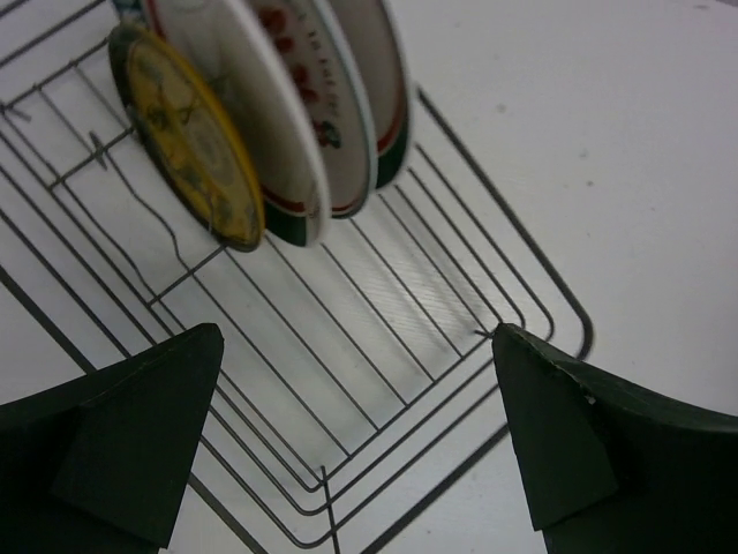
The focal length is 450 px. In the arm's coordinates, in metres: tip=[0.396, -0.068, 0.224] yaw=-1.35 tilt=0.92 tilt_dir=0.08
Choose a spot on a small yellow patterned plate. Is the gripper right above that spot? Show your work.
Small yellow patterned plate: pixel (191, 144)
Going straight down, the gripper lands at: (318, 310)
Offset right in the picture ≈ -0.083 m
Offset up in the picture ≈ 0.108 m
Picture right, in the arm's axes = (cos(yaw), sin(yaw)) = (cos(-1.35), sin(-1.35)) = (0.219, -0.976)
Picture up, in the arm's axes = (-sin(yaw), cos(yaw)) = (0.976, 0.219)
Move = offset right * picture right + offset up * picture up = -0.083 * (0.219, -0.976) + 0.108 * (0.976, 0.219) = (0.087, 0.105) m
New position = tip + move = (0.396, -0.068) + (0.087, 0.105) = (0.483, 0.037) m
Distance to move = sqrt(0.087^2 + 0.105^2) = 0.136 m
Lined up (within 0.02 m)? 0.136 >= 0.02, so no
